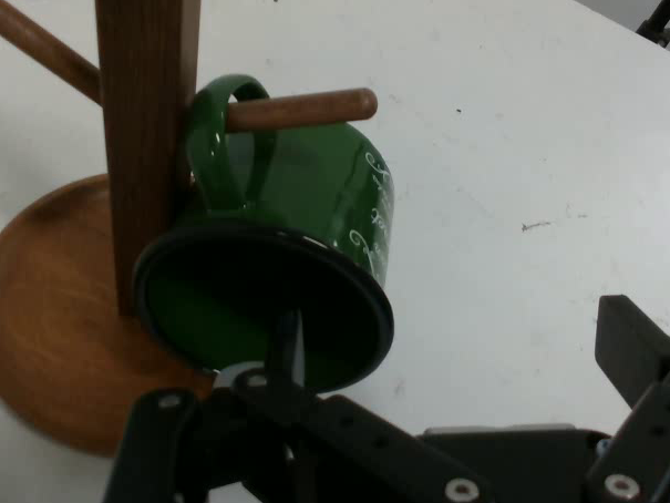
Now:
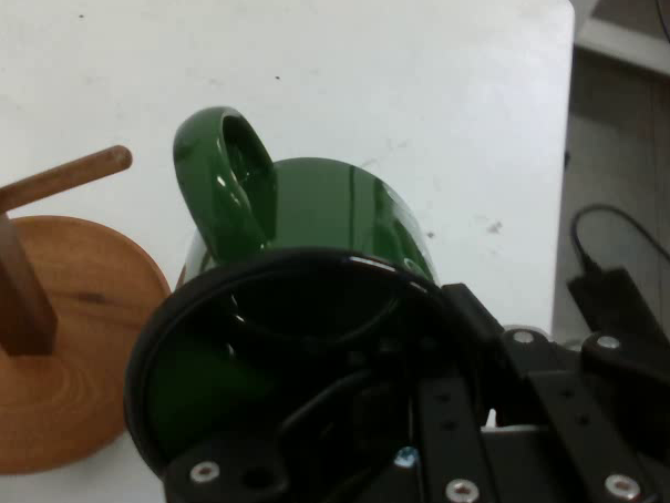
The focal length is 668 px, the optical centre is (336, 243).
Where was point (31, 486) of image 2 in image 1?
[105, 471]
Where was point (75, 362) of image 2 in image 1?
hidden
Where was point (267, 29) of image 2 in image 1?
[457, 62]
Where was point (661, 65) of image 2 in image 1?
out of view
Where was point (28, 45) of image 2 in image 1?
[218, 15]
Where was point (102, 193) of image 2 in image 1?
hidden
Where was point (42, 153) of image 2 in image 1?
hidden
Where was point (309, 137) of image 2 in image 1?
[482, 180]
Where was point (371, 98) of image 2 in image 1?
[555, 158]
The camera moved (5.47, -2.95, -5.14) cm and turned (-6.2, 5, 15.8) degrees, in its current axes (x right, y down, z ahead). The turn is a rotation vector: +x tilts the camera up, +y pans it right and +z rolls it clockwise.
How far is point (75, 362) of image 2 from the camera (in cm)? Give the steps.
Same point in image 1: hidden, so can't triangulate
Estimated depth: about 35.7 cm
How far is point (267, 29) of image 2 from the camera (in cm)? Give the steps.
Same point in image 1: (457, 62)
Lens distortion: small
Corrected for the turn = (457, 62) rotated by (6.2, -5, -15.8) degrees = (336, -35)
Disparity in x = 336 - 267 = 69 px
Pixels from centre = 336 - 336 = 0 px
Depth = (focal length * move right - pixels from centre * move ahead) / disparity = (668 * 5.47 - 0 * (-5.14)) / 69 = (3653.96 - 0) / 69 = 3653.96 / 69 = 53.0 cm
